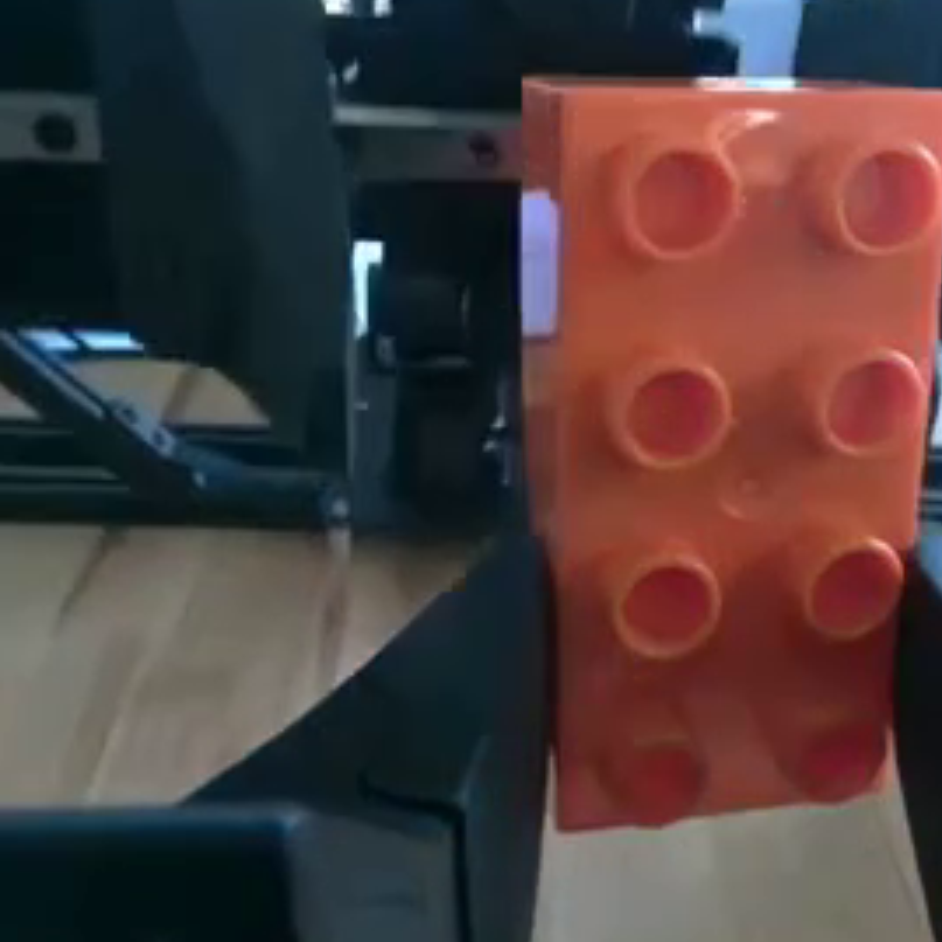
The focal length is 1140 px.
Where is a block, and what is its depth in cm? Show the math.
Pixel: (730, 348)
Edges: (738, 85), (738, 807)
Size in pixels = 807 − 85 = 722 px
Physical size ≈ 6.1 cm
Depth = focal length × physical size ÷ size in pixels = 1140 × 6.1 ÷ 722 = 9.6 cm
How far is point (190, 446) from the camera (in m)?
0.588
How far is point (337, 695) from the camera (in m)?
0.073
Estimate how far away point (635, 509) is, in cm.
9.2
